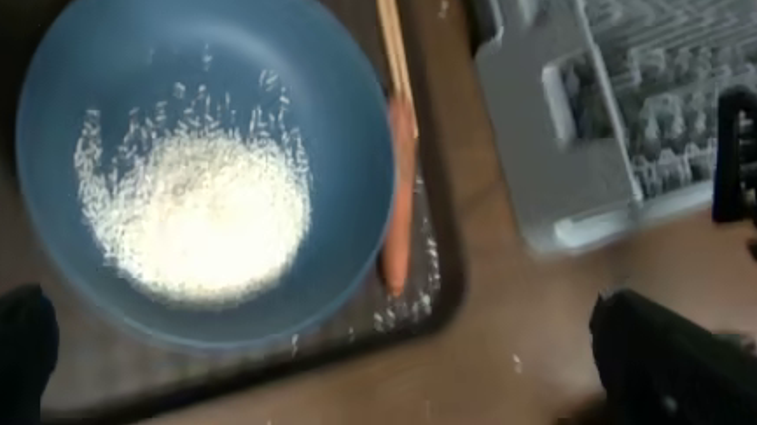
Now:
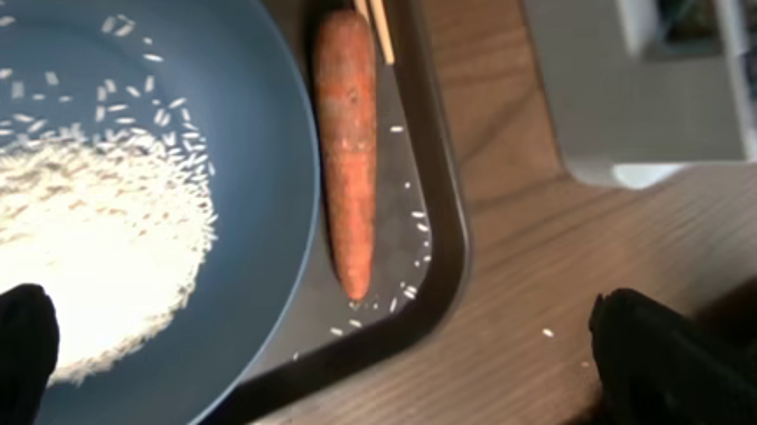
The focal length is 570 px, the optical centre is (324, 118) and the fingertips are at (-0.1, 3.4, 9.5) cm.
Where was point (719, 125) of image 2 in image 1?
[615, 179]
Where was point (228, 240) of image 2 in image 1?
[321, 225]
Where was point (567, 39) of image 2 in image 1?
[519, 142]
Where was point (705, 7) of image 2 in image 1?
[600, 113]
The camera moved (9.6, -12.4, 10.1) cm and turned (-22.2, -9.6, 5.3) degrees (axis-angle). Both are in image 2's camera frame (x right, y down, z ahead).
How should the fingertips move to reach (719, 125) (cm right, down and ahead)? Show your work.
Same point in image 1: (615, 179)
Lens distortion: small
Corrected for the turn = (615, 179) rotated by (22.2, 9.6, -5.3) degrees = (761, -90)
Parallax in y = -90 - 125 = -215 px
Pixels from centre = -90 - 118 = -208 px
Depth = (focal length × move down - pixels from centre × move ahead) / parallax = (570 × (-12.4) - (-208) × 10.1) / (-215) = (-7068 - (-2100.8)) / (-215) = -4967.2 / (-215) = 23.1 cm
Right of the camera ≈ 16.2 cm
Down from the camera ≈ 0.3 cm
Offset = (right, down, depth) - fingertips = (16.2, 0.3, 23.1) - (-0.1, 3.4, 9.5) = (16.3, -3.1, 13.6) cm
If I closed now, would that point be between the fingertips? no
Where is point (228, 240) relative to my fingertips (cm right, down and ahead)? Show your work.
Same point in image 1: (321, 225)
Lens distortion: small
Corrected for the turn = (321, 225) rotated by (22.2, 9.6, -5.3) degrees = (418, -4)
Parallax in y = -4 - 240 = -244 px
Pixels from centre = -4 - 118 = -122 px
Depth = (focal length × move down - pixels from centre × move ahead) / parallax = (570 × (-12.4) - (-122) × 10.1) / (-244) = (-7068 - (-1232.2)) / (-244) = -5835.8 / (-244) = 23.9 cm
Right of the camera = (x - centre x) × depth / focal length = (228 - 324) × 23.9 / 570 = -4.0 cm
Down from the camera = (y - centre y) × depth / focal length = (240 - 118) × 23.9 / 570 = 5.1 cm
Offset = (right, down, depth) - fingertips = (-4.0, 5.1, 23.9) - (-0.1, 3.4, 9.5) = (-3.9, 1.7, 14.4) cm
If I closed now, would that point be between the fingertips? no
